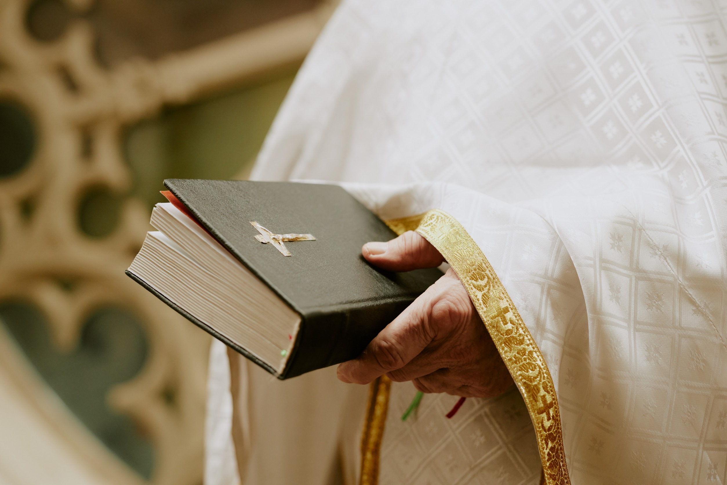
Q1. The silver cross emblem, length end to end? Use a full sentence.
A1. End to end, the silver cross emblem spans about 5.0 cm.

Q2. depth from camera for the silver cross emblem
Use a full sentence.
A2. The distance between the lens and the silver cross emblem is 44.0 cm.

